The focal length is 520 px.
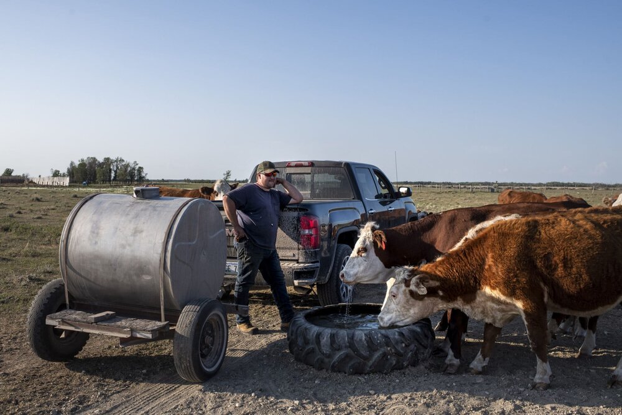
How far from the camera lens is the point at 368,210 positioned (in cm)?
849

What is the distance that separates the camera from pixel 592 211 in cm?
552

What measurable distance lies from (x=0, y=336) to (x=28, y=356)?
1.00m

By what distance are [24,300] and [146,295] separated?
432 cm

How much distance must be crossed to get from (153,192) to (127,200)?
0.26m

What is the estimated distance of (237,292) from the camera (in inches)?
241

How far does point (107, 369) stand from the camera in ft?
17.0

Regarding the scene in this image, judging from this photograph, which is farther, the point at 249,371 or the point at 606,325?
the point at 606,325

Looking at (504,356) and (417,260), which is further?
(417,260)

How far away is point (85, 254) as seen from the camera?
492 cm

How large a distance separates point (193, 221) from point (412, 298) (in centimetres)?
233

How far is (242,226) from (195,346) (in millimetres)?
1858

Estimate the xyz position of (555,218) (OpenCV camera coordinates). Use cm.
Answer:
(242, 10, 513)

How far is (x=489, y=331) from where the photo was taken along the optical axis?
5230 mm

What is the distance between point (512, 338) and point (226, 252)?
3.68m

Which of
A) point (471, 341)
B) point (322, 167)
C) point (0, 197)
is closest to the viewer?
point (471, 341)

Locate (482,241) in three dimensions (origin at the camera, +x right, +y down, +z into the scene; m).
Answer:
(1.70, 0.33, 5.13)

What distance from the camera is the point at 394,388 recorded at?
15.3 feet

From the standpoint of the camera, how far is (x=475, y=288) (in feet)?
16.7

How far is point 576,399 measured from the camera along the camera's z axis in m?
4.46

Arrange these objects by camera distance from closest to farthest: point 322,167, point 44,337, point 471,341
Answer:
point 44,337 → point 471,341 → point 322,167

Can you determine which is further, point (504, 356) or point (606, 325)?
point (606, 325)

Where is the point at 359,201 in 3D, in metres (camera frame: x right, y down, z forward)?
(0.79, -0.10, 8.34)
